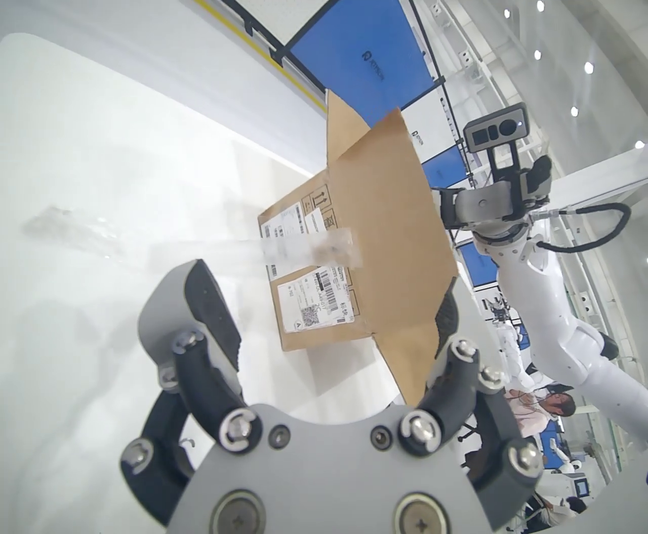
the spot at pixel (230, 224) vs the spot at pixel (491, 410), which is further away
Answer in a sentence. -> The spot at pixel (230, 224) is the more distant one.
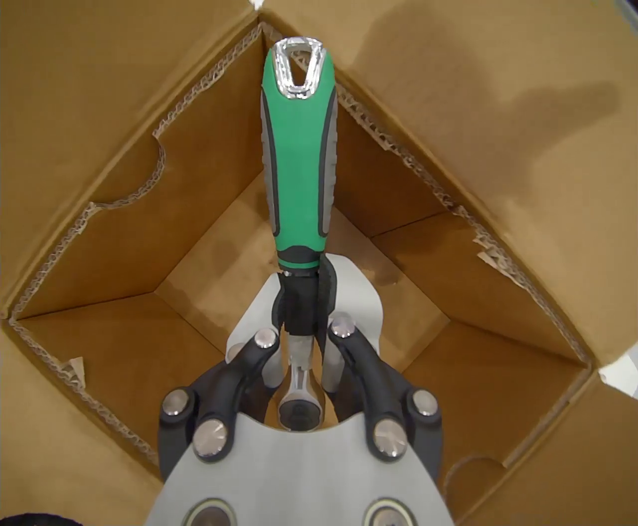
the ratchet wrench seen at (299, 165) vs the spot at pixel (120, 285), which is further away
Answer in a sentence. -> The spot at pixel (120, 285) is the more distant one.
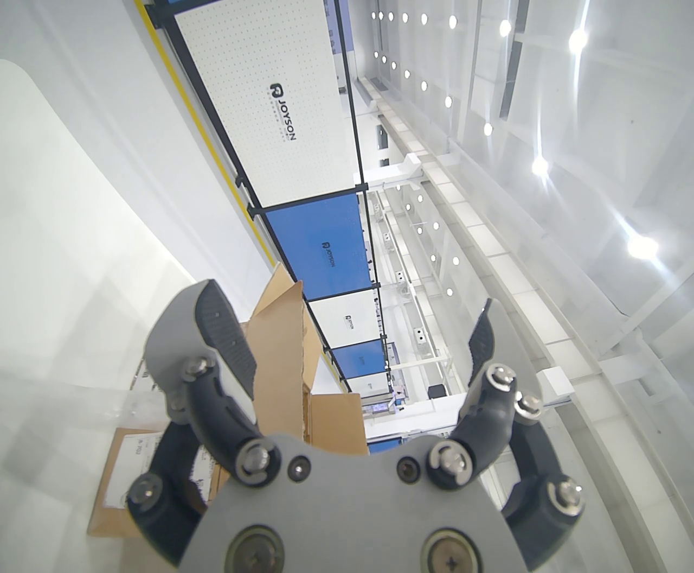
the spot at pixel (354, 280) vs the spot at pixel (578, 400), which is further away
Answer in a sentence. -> The spot at pixel (578, 400) is the more distant one.
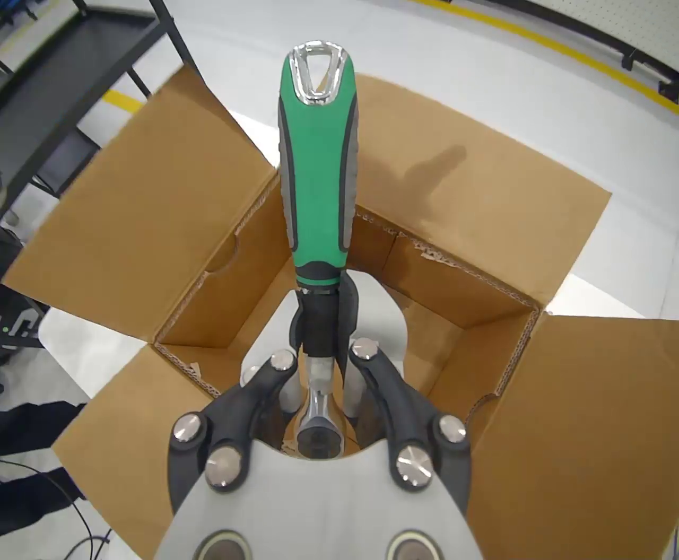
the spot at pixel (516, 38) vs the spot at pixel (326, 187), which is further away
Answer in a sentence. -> The spot at pixel (516, 38) is the more distant one.
